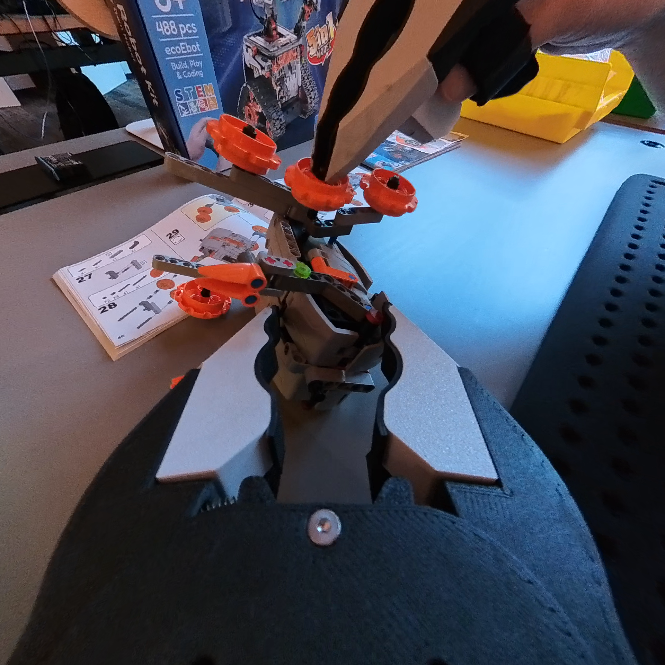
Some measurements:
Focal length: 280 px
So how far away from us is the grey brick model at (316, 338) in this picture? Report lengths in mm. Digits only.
128

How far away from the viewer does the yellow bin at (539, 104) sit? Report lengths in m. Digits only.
0.465

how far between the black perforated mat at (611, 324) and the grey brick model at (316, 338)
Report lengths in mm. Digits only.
226

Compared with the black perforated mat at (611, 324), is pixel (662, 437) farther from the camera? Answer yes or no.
No.

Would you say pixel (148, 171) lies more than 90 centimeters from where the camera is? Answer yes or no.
No.

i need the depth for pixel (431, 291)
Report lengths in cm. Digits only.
24.9

